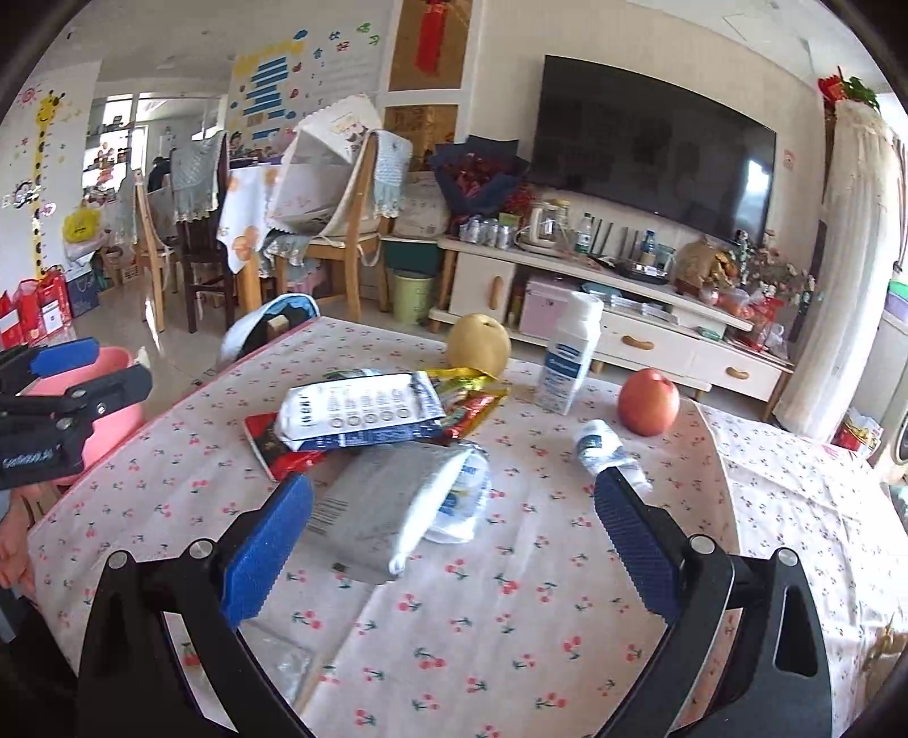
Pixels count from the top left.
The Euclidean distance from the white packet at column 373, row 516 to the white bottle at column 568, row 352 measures 255 millimeters.
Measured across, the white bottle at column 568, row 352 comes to 50 millimeters.
